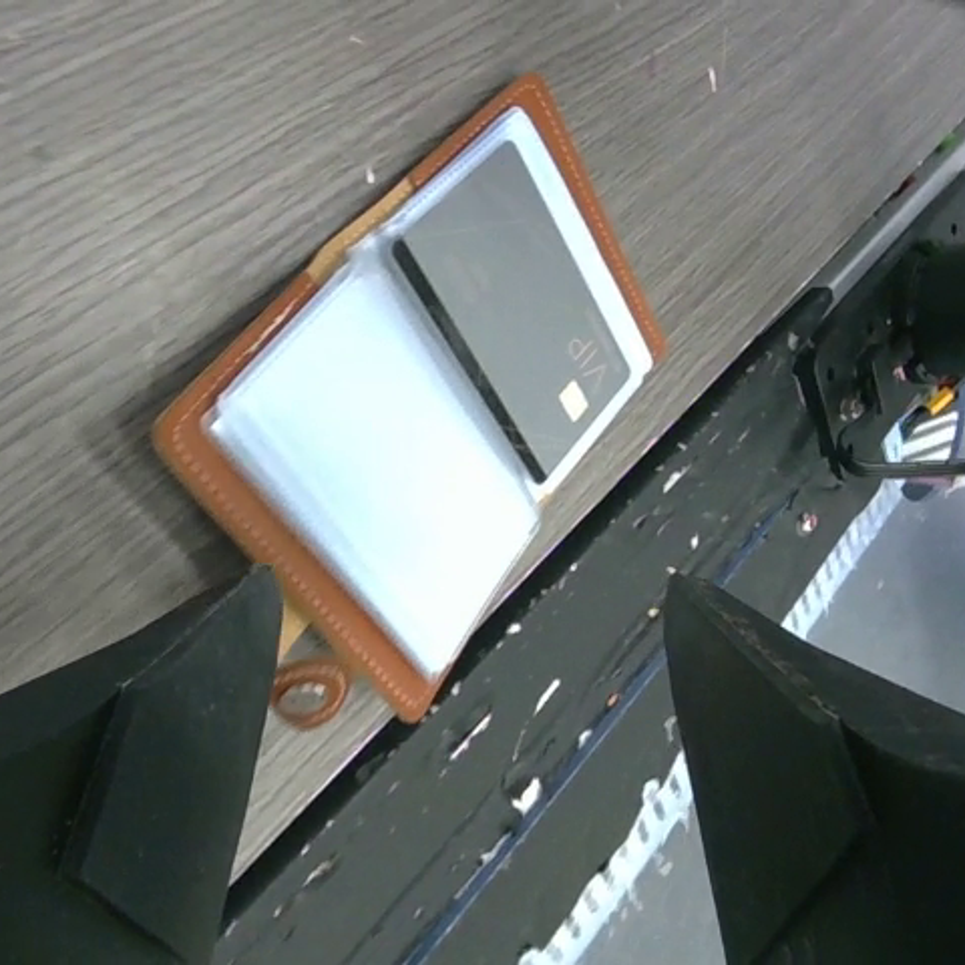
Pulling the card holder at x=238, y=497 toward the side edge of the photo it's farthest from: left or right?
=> right
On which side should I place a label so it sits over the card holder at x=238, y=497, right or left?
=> left
